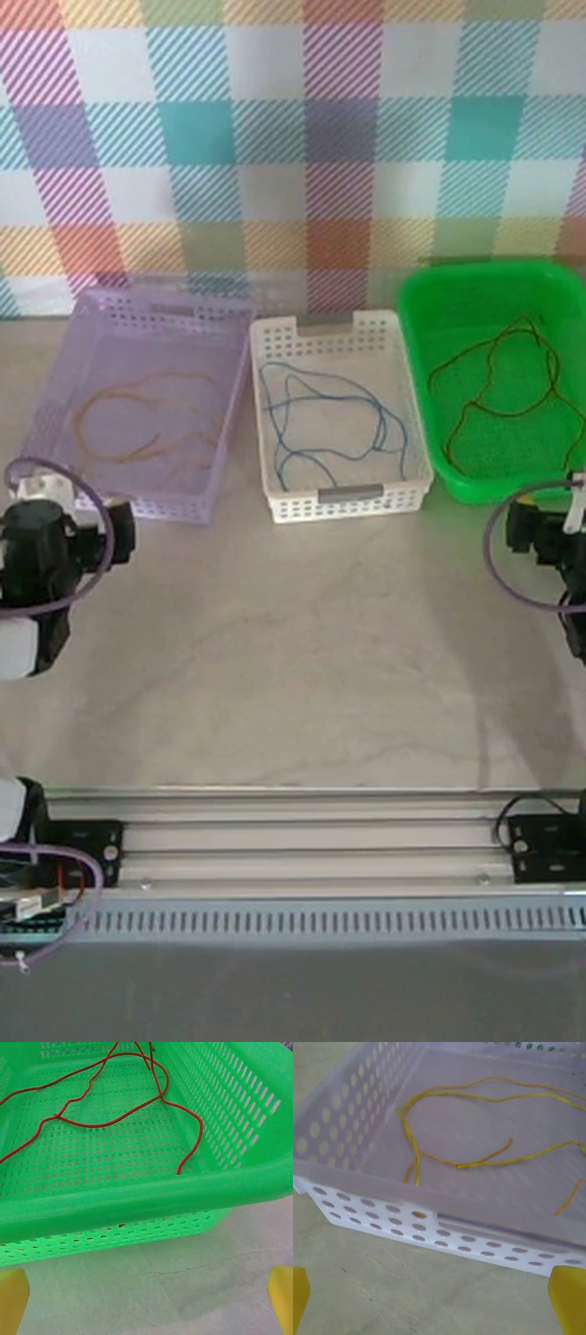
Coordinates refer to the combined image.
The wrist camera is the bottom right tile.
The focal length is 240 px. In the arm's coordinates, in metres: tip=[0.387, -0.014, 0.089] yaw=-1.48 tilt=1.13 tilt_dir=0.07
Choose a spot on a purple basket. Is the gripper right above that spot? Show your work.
Purple basket: at (418, 1201)
Where the gripper would land: (421, 1317)
Gap right in the image ~ -0.005 m
Gap up in the image ~ 0.030 m
Image right, in the arm's axes = (cos(yaw), sin(yaw)) = (cos(-1.48), sin(-1.48)) = (0.091, -0.996)
Image up, in the arm's axes = (-sin(yaw), cos(yaw)) = (0.996, 0.091)
Move = gap right * image right + gap up * image up = -0.005 * (0.091, -0.996) + 0.030 * (0.996, 0.091) = (0.029, 0.008) m
New position = tip + move = (0.387, -0.014) + (0.029, 0.008) = (0.416, -0.006) m
Length of the move = sqrt(0.029**2 + 0.008**2) = 0.030 m
Lined up (within 0.02 m)? 0.030 >= 0.02, so no
